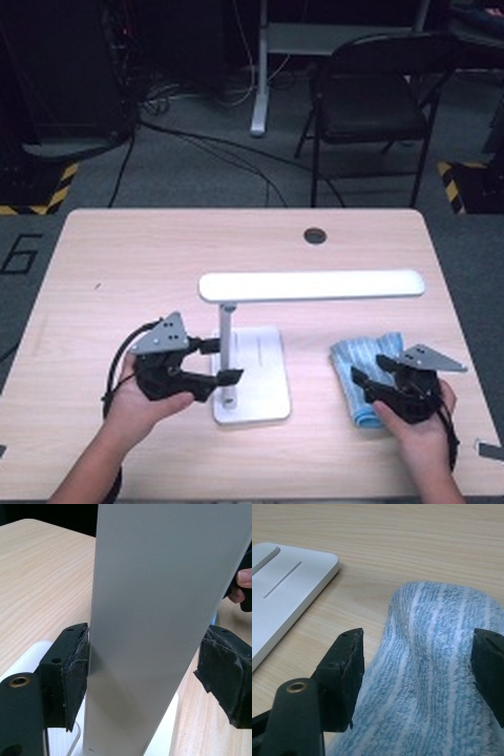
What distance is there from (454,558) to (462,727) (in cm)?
17.1

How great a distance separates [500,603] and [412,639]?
0.089 m

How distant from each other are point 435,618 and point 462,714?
0.055m

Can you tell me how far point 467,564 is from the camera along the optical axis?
0.214 meters

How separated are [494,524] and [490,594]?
0.119 meters

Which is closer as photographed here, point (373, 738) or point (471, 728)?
point (471, 728)

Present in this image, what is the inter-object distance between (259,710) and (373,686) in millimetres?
80

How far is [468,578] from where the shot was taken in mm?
202

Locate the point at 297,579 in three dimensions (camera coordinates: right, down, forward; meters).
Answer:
(-0.079, -0.050, 0.232)

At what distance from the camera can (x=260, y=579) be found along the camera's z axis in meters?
0.243

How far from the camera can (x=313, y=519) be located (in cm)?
34.8

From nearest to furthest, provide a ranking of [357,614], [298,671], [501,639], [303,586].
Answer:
[501,639] < [298,671] < [357,614] < [303,586]

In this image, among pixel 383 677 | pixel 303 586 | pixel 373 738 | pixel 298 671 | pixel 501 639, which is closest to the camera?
pixel 501 639

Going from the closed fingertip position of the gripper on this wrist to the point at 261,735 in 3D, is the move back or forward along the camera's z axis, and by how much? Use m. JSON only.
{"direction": "back", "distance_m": 0.046}

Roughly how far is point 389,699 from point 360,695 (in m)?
0.019

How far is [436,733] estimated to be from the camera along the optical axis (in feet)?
0.338

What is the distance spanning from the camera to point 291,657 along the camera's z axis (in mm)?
185

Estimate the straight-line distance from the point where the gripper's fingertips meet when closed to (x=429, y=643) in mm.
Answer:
22

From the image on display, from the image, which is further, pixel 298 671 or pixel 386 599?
pixel 386 599

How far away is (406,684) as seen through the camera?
143mm

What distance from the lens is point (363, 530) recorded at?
298 mm

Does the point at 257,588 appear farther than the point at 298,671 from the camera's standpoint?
Yes

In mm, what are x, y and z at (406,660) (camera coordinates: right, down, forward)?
(20, 21, 152)

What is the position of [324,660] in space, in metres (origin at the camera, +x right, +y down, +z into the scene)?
(-0.017, 0.010, 0.076)

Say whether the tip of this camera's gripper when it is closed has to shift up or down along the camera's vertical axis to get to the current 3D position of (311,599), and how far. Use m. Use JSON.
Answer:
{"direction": "up", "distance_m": 0.038}

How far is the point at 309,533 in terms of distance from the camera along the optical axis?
319 millimetres

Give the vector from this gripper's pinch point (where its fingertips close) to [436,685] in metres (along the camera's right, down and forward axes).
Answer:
(0.014, 0.022, 0.013)
